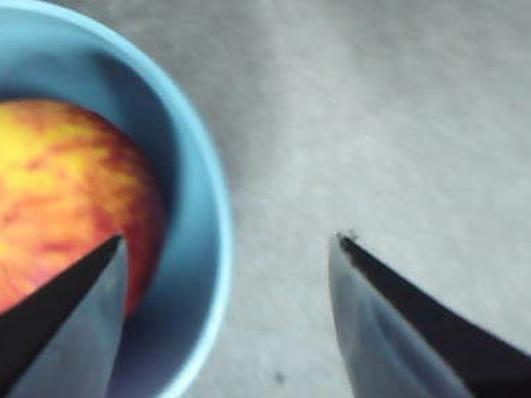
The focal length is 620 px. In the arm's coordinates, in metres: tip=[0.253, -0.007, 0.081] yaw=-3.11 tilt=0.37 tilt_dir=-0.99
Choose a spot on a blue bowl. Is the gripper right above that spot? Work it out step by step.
Blue bowl: at (196, 217)
Where the gripper would land: (276, 196)
Error right in the picture ≈ -0.018 m
Error up in the picture ≈ -0.001 m
Picture right, in the arm's axes = (cos(yaw), sin(yaw)) = (cos(-3.11), sin(-3.11)) = (-1.000, -0.032)
Picture up, in the arm's axes = (-sin(yaw), cos(yaw)) = (0.032, -1.000)
Move = error right × picture right + error up × picture up = -0.018 × (-1.000, -0.032) + (-0.001) × (0.032, -1.000) = (0.018, 0.002) m
New position = tip + move = (0.253, -0.007) + (0.018, 0.002) = (0.271, -0.005) m
Length of the move = √(0.018² + 0.002²) = 0.018 m
Lined up (within 0.02 m)? 0.018 < 0.02, so yes
